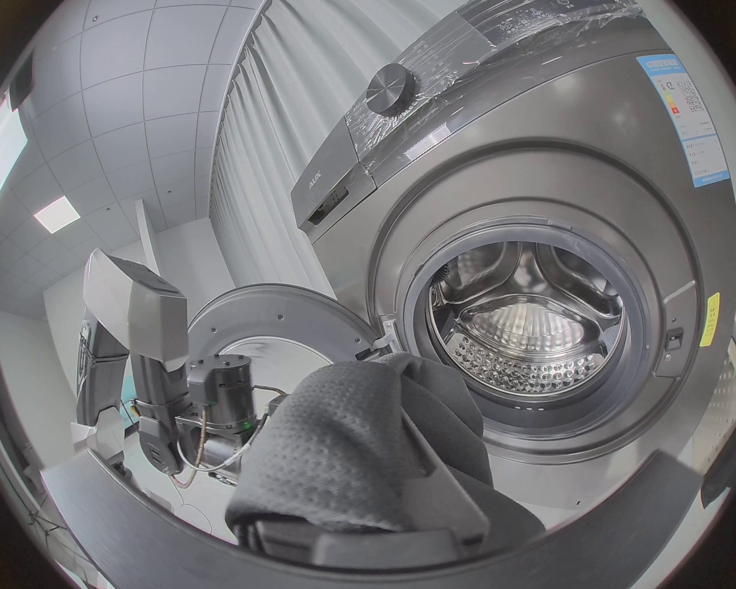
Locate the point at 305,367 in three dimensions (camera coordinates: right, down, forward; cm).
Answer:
(-10.5, 12.3, 33.2)

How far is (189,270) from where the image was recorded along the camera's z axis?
3.169 m

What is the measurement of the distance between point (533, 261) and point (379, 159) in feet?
1.287

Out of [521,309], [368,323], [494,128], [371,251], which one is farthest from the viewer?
[521,309]

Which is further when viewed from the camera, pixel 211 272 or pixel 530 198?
pixel 211 272

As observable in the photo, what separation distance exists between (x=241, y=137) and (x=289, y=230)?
122.5 centimetres

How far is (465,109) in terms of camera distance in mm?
134

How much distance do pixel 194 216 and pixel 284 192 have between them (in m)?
3.669

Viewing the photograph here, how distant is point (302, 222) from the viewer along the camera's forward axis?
371 mm

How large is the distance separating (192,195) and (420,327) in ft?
14.223

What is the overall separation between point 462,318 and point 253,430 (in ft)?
1.903

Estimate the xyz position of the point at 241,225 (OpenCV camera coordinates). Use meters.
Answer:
(-1.517, -0.820, 2.171)

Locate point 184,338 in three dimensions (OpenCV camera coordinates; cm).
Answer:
(-18.9, 4.6, 16.9)

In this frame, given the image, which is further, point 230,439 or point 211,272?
point 211,272

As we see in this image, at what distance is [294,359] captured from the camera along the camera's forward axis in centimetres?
32.8

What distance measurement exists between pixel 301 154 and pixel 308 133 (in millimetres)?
133

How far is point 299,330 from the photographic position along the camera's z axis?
32.1 cm

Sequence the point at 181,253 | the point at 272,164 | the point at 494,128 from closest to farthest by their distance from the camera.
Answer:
the point at 494,128
the point at 272,164
the point at 181,253

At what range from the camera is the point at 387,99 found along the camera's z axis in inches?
6.28

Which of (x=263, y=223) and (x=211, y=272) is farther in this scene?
(x=211, y=272)

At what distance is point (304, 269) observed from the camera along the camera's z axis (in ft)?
4.798

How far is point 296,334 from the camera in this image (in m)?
0.322

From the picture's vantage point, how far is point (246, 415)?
0.495 feet
